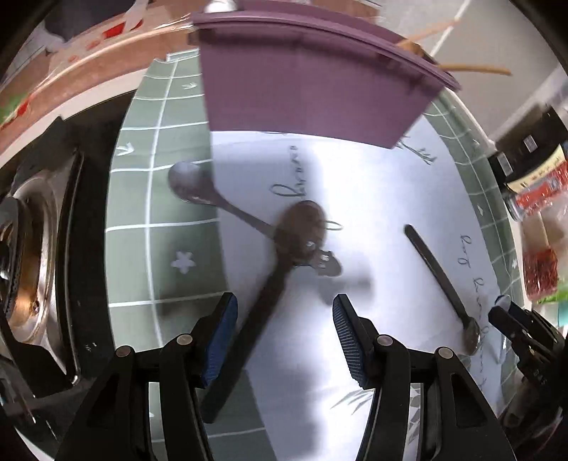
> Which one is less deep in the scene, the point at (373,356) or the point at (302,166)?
point at (373,356)
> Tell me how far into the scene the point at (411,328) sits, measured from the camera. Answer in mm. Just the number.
140
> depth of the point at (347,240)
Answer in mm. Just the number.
152
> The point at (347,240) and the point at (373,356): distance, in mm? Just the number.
95
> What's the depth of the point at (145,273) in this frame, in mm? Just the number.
113
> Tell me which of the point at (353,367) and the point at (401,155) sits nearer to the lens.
point at (353,367)
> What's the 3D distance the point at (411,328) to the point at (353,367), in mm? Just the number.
96
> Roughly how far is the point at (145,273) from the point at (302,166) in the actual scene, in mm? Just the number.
136
